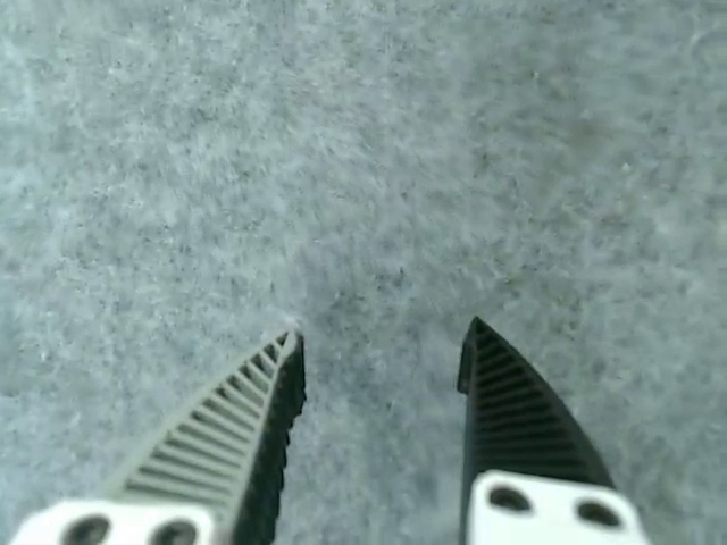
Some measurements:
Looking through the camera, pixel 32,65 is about 16.9 centimetres away.
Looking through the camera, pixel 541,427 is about 9.3 centimetres away.
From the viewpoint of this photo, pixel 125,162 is 16.5 centimetres away.
